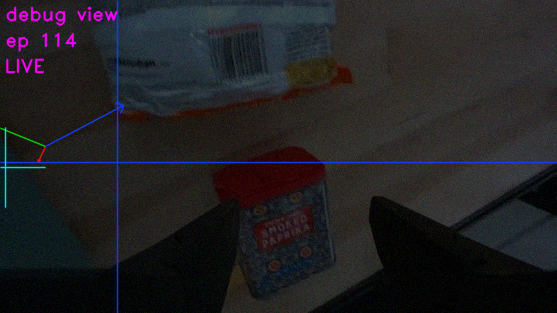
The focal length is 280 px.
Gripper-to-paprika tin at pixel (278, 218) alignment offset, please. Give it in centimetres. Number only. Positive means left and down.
[1, 4]
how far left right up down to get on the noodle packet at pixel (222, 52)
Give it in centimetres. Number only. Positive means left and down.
[4, -6]
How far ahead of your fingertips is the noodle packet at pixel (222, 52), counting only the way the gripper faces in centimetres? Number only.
4
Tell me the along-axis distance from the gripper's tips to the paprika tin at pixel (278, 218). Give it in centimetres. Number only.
5
